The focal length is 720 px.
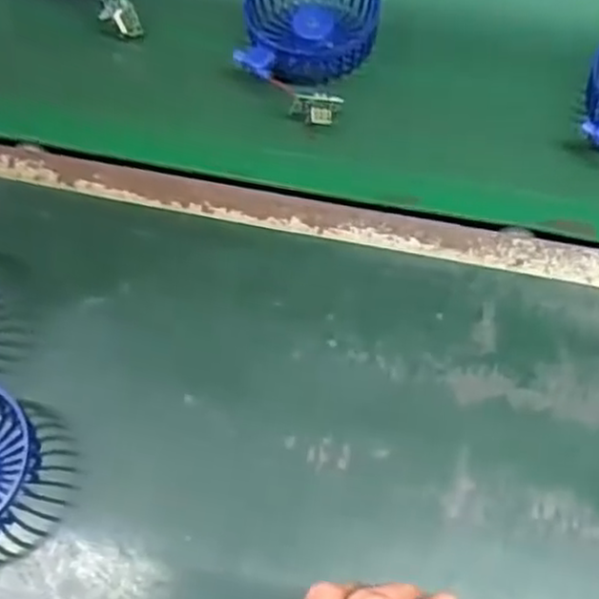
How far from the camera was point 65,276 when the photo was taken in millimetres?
442

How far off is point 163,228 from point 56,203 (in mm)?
71

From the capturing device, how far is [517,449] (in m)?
0.374

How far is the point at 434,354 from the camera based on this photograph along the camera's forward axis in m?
0.402

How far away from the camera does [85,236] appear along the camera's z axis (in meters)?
0.457

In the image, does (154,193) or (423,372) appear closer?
(423,372)

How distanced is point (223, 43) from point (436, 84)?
0.155m

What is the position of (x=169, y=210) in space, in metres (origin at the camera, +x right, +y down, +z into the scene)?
(-0.080, -0.053, 0.460)

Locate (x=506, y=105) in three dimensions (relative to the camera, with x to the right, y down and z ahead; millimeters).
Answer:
(136, -124, 486)

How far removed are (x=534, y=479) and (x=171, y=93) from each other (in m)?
0.352

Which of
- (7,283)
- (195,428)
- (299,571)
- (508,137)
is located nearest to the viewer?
(299,571)

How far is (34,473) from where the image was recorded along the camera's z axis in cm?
37.4

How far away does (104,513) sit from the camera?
37.7 cm

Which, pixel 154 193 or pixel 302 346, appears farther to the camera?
pixel 154 193

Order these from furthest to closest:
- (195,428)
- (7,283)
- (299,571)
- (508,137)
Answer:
(508,137)
(7,283)
(195,428)
(299,571)

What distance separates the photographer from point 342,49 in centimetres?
49.7

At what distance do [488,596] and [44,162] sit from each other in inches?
14.81

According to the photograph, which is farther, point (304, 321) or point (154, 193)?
point (154, 193)

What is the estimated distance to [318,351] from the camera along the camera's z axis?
0.408m

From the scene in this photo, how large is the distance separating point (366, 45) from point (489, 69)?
0.269 ft

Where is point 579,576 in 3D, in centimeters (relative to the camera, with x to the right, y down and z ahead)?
(14.2, 14.0, 34.2)

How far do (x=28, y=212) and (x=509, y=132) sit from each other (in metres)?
0.309

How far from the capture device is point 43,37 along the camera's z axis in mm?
540
